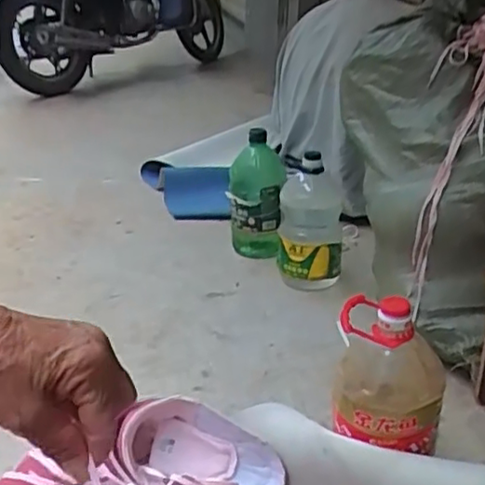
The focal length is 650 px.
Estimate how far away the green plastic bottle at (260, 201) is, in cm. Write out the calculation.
Opposite edges: (263, 128), (249, 258)
True size: about 37.4 cm
Apparent size = sqrt((263 - 249)^2 + (258 - 128)^2) = 131 px
Distance from the camera = focal length * true size / apparent size = 650 * 37.4 / 131 = 185.6 cm
